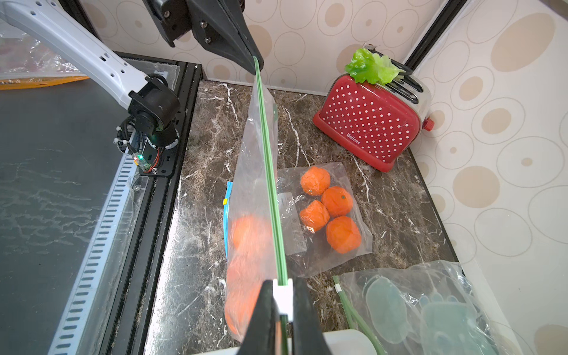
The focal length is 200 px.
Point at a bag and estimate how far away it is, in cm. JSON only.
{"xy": [320, 255], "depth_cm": 45.5}
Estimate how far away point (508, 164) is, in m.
0.46
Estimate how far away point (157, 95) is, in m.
0.40
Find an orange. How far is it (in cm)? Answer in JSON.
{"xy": [342, 231], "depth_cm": 42.3}
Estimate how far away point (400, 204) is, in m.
0.57
